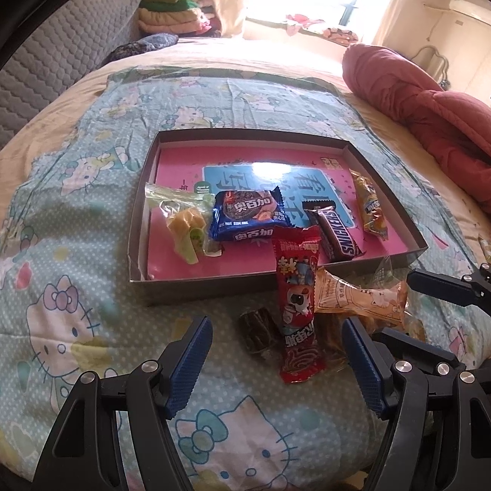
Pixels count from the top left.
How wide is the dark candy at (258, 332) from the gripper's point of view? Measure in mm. 27 millimetres.
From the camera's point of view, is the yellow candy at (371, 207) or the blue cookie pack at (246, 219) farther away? The yellow candy.
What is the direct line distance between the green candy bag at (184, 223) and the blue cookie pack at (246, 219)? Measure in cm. 5.5 centimetres.
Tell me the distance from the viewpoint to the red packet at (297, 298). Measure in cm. 15.3 centimetres.
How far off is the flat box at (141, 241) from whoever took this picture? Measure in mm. 176 millimetres.
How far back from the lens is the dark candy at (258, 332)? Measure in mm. 158 millimetres.
